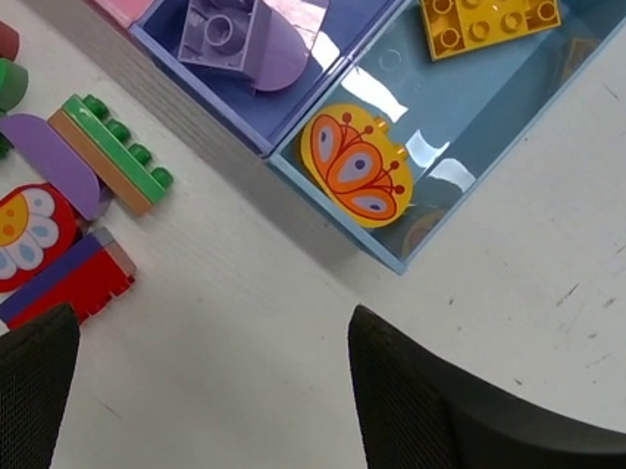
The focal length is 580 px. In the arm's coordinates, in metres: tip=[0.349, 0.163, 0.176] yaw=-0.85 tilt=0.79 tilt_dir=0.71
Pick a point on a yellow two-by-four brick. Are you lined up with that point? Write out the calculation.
Yellow two-by-four brick: at (488, 9)
Going straight down, the gripper lands at: (221, 254)
Error right in the picture ~ 0.128 m
Error up in the picture ~ 0.123 m
Picture right, in the arm's axes = (cos(yaw), sin(yaw)) = (cos(-0.85), sin(-0.85)) = (0.660, -0.751)
Picture up, in the arm's axes = (-sin(yaw), cos(yaw)) = (0.751, 0.660)
Move = error right * picture right + error up * picture up = 0.128 * (0.660, -0.751) + 0.123 * (0.751, 0.660) = (0.177, -0.015) m
Goal = tip + move = (0.349, 0.163) + (0.177, -0.015) = (0.526, 0.148) m
Distance to move = sqrt(0.177**2 + (-0.015)**2) = 0.178 m
Lined up (within 0.02 m)? 0.178 >= 0.02, so no
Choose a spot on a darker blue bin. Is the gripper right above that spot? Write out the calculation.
Darker blue bin: at (360, 3)
Going straight down, the gripper lands at: (221, 254)
Error right in the picture ~ 0.071 m
Error up in the picture ~ 0.131 m
Picture right, in the arm's axes = (cos(yaw), sin(yaw)) = (cos(-0.85), sin(-0.85)) = (0.660, -0.751)
Picture up, in the arm's axes = (-sin(yaw), cos(yaw)) = (0.751, 0.660)
Move = error right * picture right + error up * picture up = 0.071 * (0.660, -0.751) + 0.131 * (0.751, 0.660) = (0.145, 0.033) m
Goal = tip + move = (0.349, 0.163) + (0.145, 0.033) = (0.494, 0.196) m
Distance to move = sqrt(0.145**2 + 0.033**2) = 0.149 m
Lined up (within 0.02 m)? 0.149 >= 0.02, so no
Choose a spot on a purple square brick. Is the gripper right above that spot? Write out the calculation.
Purple square brick: at (222, 33)
Going straight down, the gripper lands at: (221, 254)
Error right in the picture ~ 0.000 m
Error up in the picture ~ 0.103 m
Picture right, in the arm's axes = (cos(yaw), sin(yaw)) = (cos(-0.85), sin(-0.85)) = (0.660, -0.751)
Picture up, in the arm's axes = (-sin(yaw), cos(yaw)) = (0.751, 0.660)
Move = error right * picture right + error up * picture up = 0.000 * (0.660, -0.751) + 0.103 * (0.751, 0.660) = (0.077, 0.068) m
Goal = tip + move = (0.349, 0.163) + (0.077, 0.068) = (0.426, 0.231) m
Distance to move = sqrt(0.077**2 + 0.068**2) = 0.103 m
Lined up (within 0.02 m)? 0.103 >= 0.02, so no
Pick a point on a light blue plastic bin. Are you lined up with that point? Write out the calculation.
Light blue plastic bin: at (500, 99)
Going straight down, the gripper lands at: (221, 254)
Error right in the picture ~ 0.141 m
Error up in the picture ~ 0.083 m
Picture right, in the arm's axes = (cos(yaw), sin(yaw)) = (cos(-0.85), sin(-0.85)) = (0.660, -0.751)
Picture up, in the arm's axes = (-sin(yaw), cos(yaw)) = (0.751, 0.660)
Move = error right * picture right + error up * picture up = 0.141 * (0.660, -0.751) + 0.083 * (0.751, 0.660) = (0.155, -0.051) m
Goal = tip + move = (0.349, 0.163) + (0.155, -0.051) = (0.504, 0.112) m
Distance to move = sqrt(0.155**2 + (-0.051)**2) = 0.163 m
Lined up (within 0.02 m)? 0.163 >= 0.02, so no
